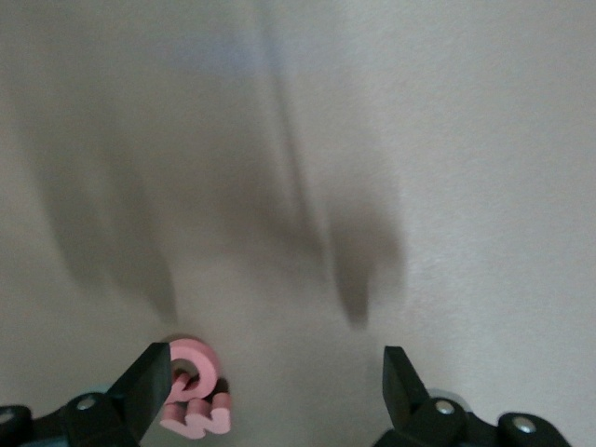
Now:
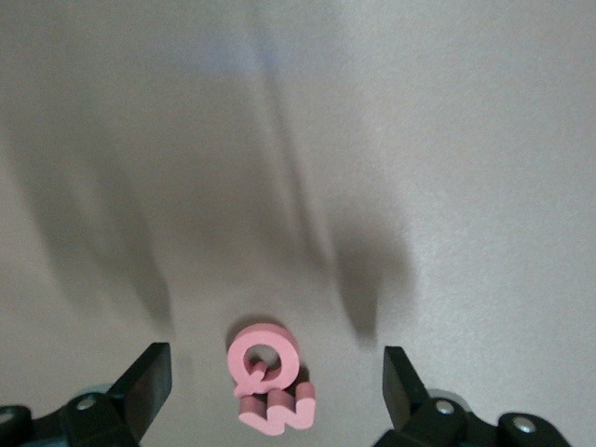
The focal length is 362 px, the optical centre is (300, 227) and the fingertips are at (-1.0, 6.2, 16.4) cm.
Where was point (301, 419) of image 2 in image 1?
[218, 425]
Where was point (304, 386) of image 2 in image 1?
[219, 397]
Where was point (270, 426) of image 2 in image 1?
[191, 431]
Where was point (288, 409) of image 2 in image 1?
[204, 416]
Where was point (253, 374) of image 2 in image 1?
[175, 385]
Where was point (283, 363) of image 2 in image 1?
[202, 376]
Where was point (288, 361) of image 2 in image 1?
[207, 375]
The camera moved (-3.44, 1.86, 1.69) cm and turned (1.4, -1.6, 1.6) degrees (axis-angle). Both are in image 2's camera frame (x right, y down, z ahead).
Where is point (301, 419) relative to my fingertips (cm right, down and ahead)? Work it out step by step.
Same point in image 1: (218, 425)
Lens distortion: small
Corrected for the turn = (218, 425) rotated by (-1.4, 1.6, -1.6) degrees = (233, 438)
Parallax in x = 233 - 301 = -68 px
Pixels from centre = 233 - 300 = -67 px
Depth = (focal length × move right - pixels from centre × move ahead) / parallax = (362 × (-3.44) - (-67) × 1.69) / (-68) = (-1245.28 - (-113.23)) / (-68) = -1132.05 / (-68) = 16.6 cm
Right of the camera = (x - centre x) × depth / focal length = (301 - 300) × 16.6 / 362 = 0.0 cm
Down from the camera = (y - centre y) × depth / focal length = (419 - 227) × 16.6 / 362 = 8.8 cm
Offset = (right, down, depth) - fingertips = (0.0, 8.8, 16.6) - (-1.0, 6.2, 16.4) = (1.0, 2.6, 0.2) cm
Between the fingers? no
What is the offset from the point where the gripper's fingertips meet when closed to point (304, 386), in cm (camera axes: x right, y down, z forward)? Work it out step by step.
Same point in image 1: (219, 397)
Lens distortion: small
Corrected for the turn = (219, 397) rotated by (-1.4, 1.6, -1.6) degrees = (234, 409)
Parallax in x = 234 - 304 = -70 px
Pixels from centre = 234 - 300 = -66 px
Depth = (focal length × move right - pixels from centre × move ahead) / parallax = (362 × (-3.44) - (-66) × 1.69) / (-70) = (-1245.28 - (-111.54)) / (-70) = -1133.74 / (-70) = 16.2 cm
Right of the camera = (x - centre x) × depth / focal length = (304 - 300) × 16.2 / 362 = 0.2 cm
Down from the camera = (y - centre y) × depth / focal length = (386 - 227) × 16.2 / 362 = 7.1 cm
Offset = (right, down, depth) - fingertips = (0.2, 7.1, 16.2) - (-1.0, 6.2, 16.4) = (1.2, 0.9, -0.2) cm
Between the fingers? maybe
